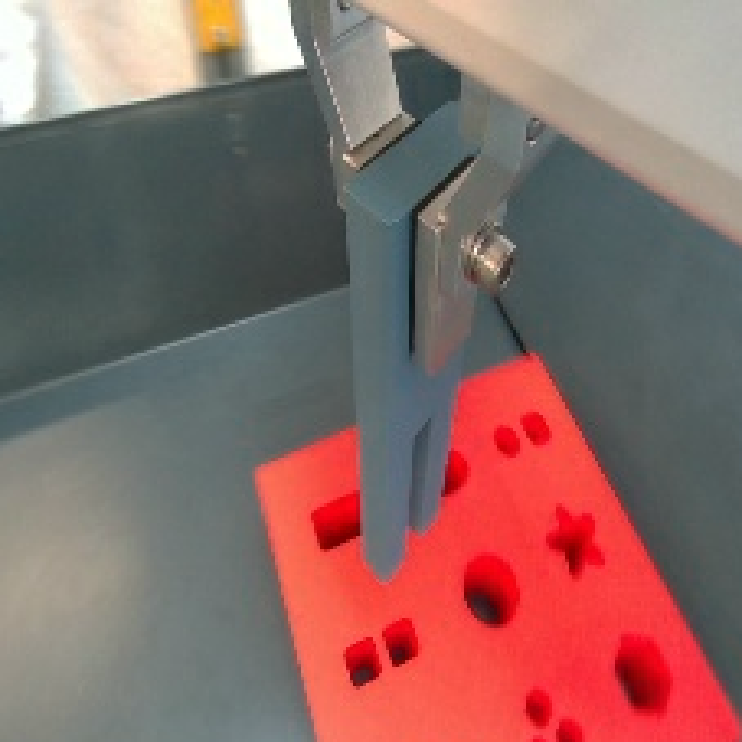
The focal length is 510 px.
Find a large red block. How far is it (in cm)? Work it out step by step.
Location: (527, 658)
Endpoints: (307, 703), (648, 561)
Span in pixels = √((648 - 307)² + (703 - 561)²) = 369 px
Actual span ≈ 22.7 cm
Distance = focal length × actual span / span in pixels = 510 × 22.7 / 369 = 31.4 cm
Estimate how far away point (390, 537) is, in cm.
19.8
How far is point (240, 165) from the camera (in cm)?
40.4
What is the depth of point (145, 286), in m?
0.422
